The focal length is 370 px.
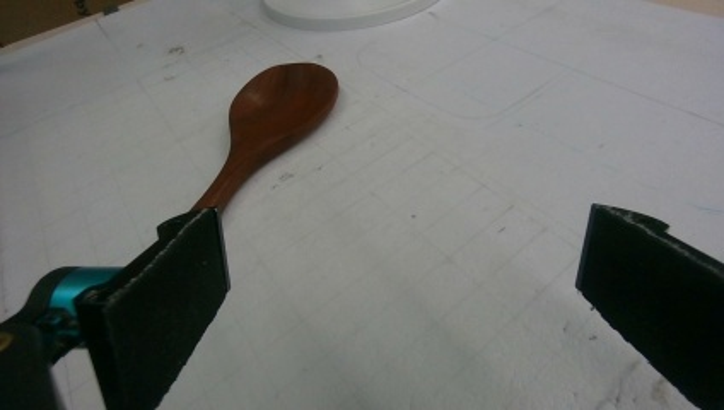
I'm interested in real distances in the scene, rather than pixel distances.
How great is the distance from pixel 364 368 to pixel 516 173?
13.3 centimetres

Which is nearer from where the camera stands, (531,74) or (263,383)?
(263,383)

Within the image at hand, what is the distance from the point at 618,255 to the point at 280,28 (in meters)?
0.37

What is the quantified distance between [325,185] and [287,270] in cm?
5.9

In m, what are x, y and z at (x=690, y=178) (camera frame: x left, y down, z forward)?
(-0.171, -0.013, 0.191)

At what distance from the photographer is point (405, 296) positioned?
6.63 inches

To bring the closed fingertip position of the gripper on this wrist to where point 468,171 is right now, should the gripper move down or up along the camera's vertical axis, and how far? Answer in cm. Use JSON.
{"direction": "up", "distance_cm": 2.5}

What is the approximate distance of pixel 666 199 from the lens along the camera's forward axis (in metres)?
0.18

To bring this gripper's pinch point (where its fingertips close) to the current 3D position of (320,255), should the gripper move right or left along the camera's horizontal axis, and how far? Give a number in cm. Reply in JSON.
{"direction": "left", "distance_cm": 3.0}

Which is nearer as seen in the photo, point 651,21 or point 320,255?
point 320,255

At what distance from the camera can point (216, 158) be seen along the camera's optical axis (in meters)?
0.25

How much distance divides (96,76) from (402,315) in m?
0.37

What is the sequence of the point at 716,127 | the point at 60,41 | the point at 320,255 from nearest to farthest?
the point at 320,255
the point at 716,127
the point at 60,41

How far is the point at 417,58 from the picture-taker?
11.85 inches

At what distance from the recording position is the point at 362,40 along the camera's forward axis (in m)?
0.33

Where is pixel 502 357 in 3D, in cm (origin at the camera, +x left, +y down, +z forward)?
(-5.6, 6.1, 14.6)

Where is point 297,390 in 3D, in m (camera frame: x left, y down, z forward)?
(0.025, 0.075, 0.148)

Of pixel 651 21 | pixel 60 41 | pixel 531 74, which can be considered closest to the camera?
pixel 531 74

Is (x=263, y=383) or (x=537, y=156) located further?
(x=537, y=156)

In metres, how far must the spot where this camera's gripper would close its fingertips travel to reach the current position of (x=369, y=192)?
0.10

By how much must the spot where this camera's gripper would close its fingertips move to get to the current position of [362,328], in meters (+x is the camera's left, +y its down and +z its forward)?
(0.008, 0.047, 0.048)

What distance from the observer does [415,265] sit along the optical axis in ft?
0.58

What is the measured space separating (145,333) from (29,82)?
439 millimetres

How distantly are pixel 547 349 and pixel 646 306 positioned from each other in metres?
0.09

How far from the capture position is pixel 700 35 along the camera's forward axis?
0.897 ft

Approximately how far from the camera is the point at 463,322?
158 millimetres

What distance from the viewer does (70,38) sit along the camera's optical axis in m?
0.42
